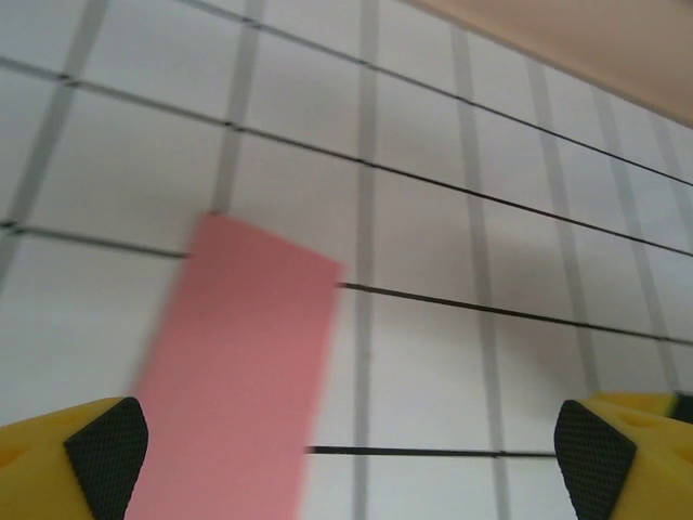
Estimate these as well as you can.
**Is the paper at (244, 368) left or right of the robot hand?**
left

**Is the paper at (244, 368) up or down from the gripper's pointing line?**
down

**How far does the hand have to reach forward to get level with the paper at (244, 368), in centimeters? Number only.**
12

